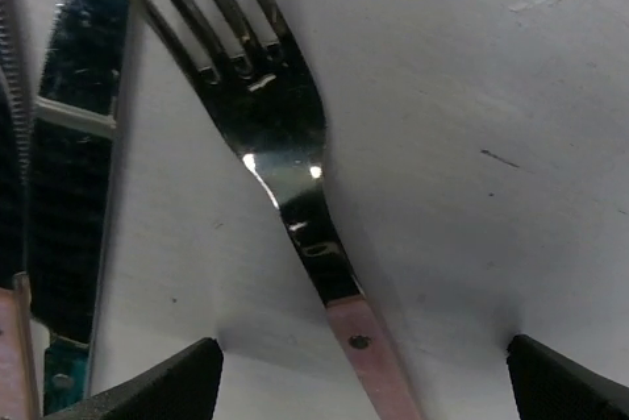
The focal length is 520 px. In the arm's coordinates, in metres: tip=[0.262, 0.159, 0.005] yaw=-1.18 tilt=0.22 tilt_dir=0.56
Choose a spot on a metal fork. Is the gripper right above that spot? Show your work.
Metal fork: at (259, 96)
Where the gripper would land: (366, 335)
Offset right in the picture ≈ -0.020 m
Offset up in the picture ≈ 0.070 m
Picture right, in the arm's axes = (cos(yaw), sin(yaw)) = (cos(-1.18), sin(-1.18)) = (0.381, -0.925)
Picture up, in the arm's axes = (-sin(yaw), cos(yaw)) = (0.925, 0.381)
Move = offset right × picture right + offset up × picture up = -0.020 × (0.381, -0.925) + 0.070 × (0.925, 0.381) = (0.057, 0.045) m
New position = tip + move = (0.262, 0.159) + (0.057, 0.045) = (0.319, 0.204) m
Length of the move = √(0.057² + 0.045²) = 0.073 m
Lined up (within 0.02 m)? 0.073 ≥ 0.02, so no
